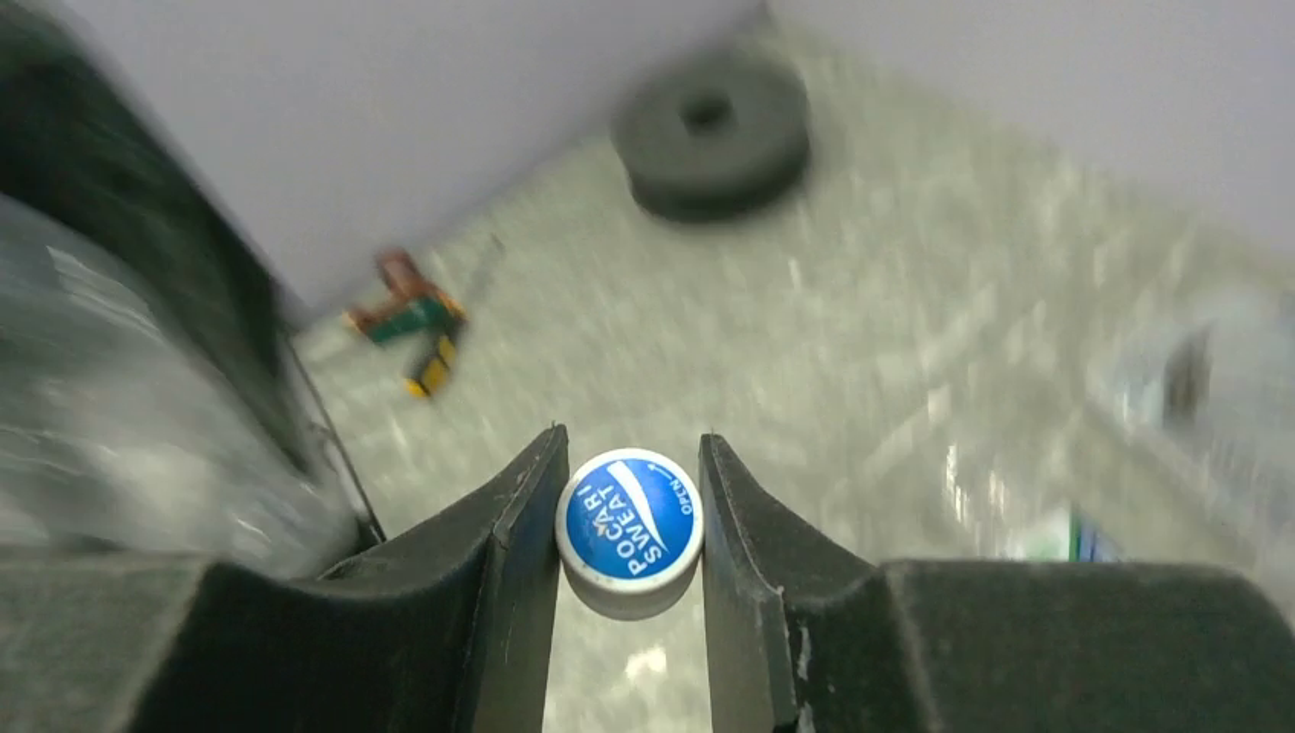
Which object is smaller, the blue-and-white label at (631, 512) or the black round disc at (712, 129), in terms of real physical size?
The blue-and-white label.
On screen, must the black round disc at (712, 129) move down or up to reach the blue-and-white label at (631, 512)?
Down.
Would getting the black round disc at (712, 129) to the blue-and-white label at (631, 512) involve moving it closer to the camera or farther from the camera?
Closer.
